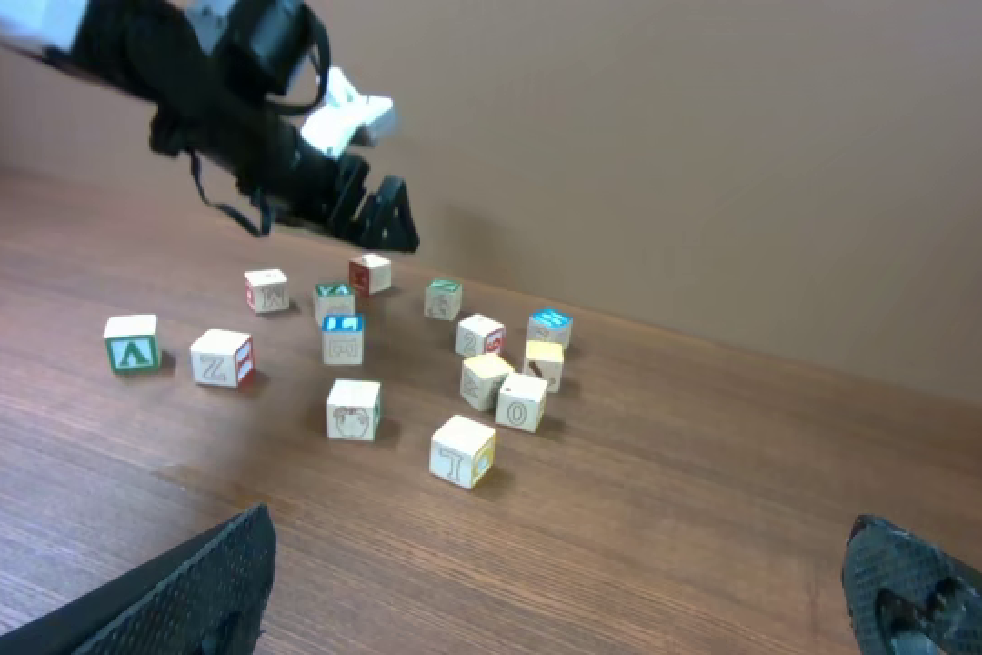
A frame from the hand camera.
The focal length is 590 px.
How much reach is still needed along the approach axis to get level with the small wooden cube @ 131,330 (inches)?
Approximately 12.0 inches.

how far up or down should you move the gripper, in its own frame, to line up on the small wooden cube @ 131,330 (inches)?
4.2 inches down.

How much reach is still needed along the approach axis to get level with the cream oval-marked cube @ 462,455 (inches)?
Approximately 8.6 inches.

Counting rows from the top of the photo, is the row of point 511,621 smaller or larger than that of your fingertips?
Larger.

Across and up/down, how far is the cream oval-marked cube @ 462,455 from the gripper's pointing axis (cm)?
6.0 centimetres left; 14.8 centimetres down.

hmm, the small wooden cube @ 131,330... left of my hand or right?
Left.

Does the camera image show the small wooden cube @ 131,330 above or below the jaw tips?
Above.

